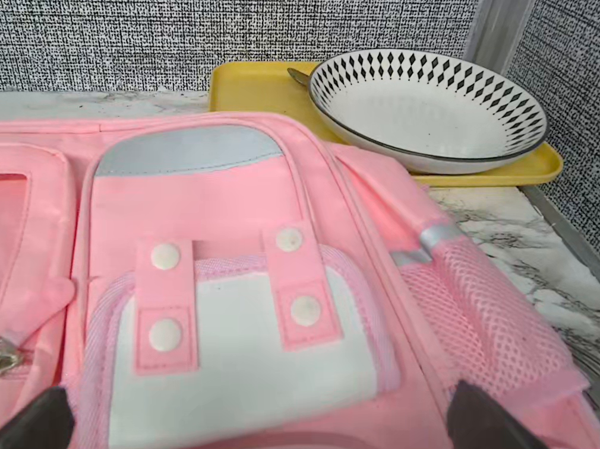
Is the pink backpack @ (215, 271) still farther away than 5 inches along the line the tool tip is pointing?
No.

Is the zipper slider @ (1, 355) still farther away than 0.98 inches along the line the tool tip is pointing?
Yes.

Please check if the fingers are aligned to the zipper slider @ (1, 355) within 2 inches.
No.

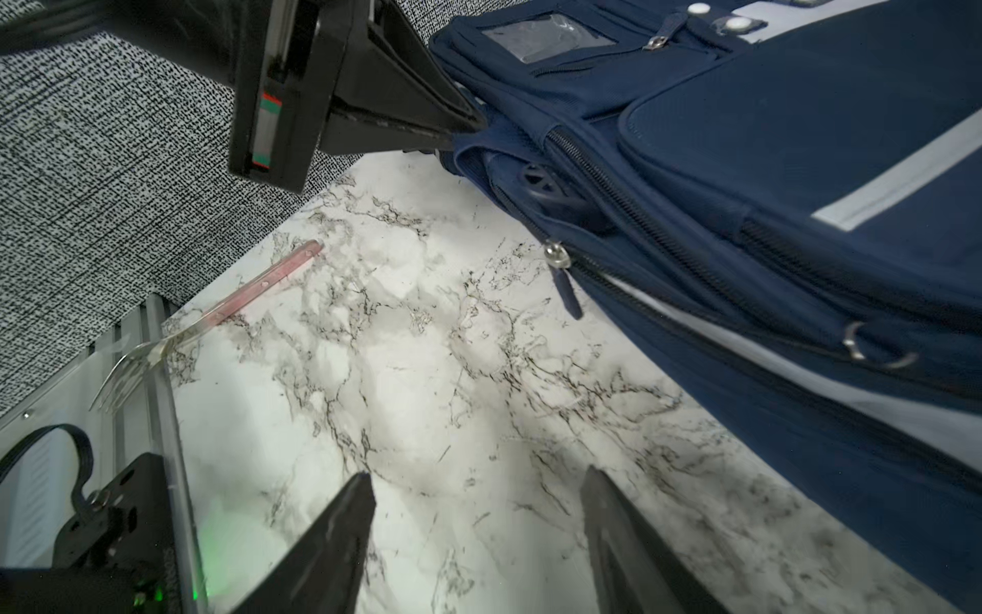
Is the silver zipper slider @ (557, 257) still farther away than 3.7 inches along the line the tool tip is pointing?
No.

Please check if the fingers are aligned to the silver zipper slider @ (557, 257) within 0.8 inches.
No.

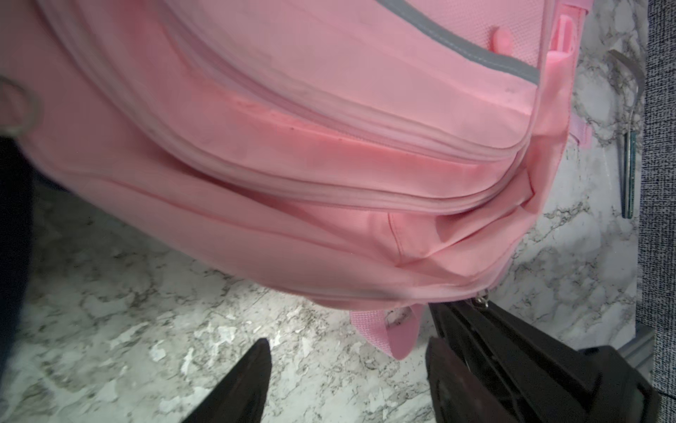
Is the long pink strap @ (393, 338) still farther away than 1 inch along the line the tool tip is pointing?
Yes.

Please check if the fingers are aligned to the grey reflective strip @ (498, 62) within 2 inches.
No.

